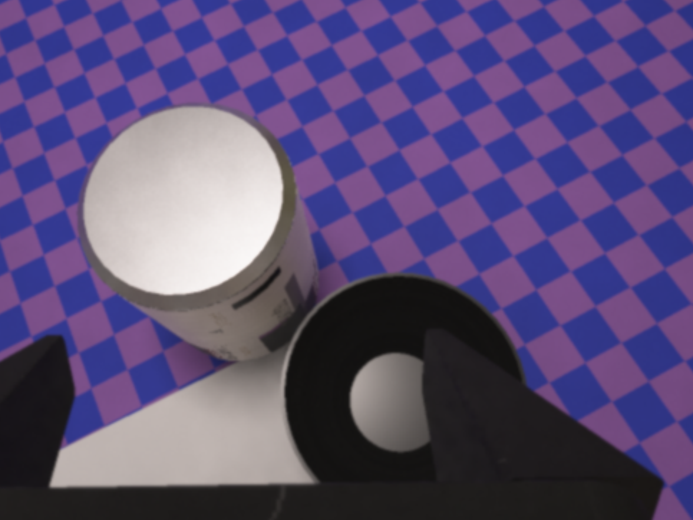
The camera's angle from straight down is 17 deg.
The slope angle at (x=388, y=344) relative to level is 54 deg.
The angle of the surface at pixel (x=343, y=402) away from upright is 37 deg.
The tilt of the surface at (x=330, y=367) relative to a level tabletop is 56 deg.
